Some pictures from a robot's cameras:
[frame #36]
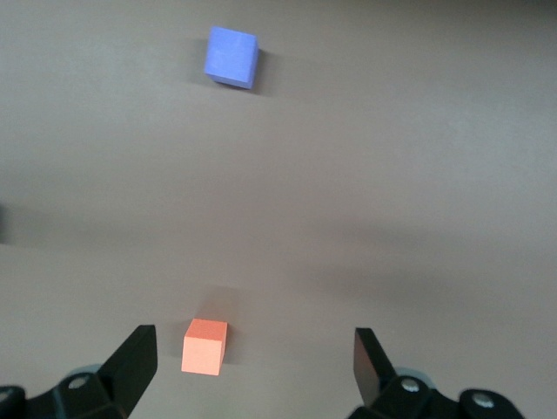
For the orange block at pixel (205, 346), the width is 6.7 centimetres.
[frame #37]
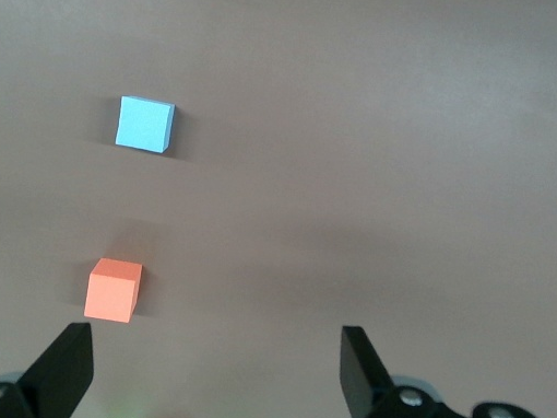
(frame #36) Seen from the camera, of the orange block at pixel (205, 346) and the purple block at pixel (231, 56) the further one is the orange block.
